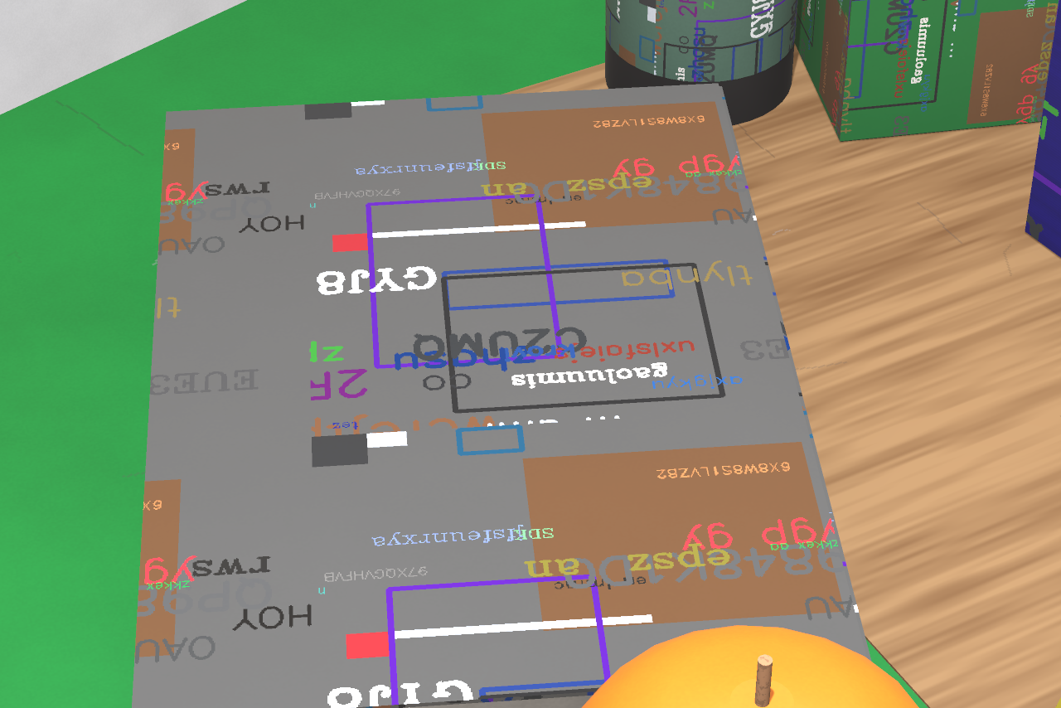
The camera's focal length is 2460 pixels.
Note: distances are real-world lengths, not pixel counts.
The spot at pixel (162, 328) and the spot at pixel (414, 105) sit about 10.8 centimetres from each other.
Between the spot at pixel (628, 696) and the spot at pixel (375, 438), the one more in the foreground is the spot at pixel (628, 696).
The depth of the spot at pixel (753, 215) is 60.7 centimetres.
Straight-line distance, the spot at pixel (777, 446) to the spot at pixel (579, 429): 4.4 centimetres.
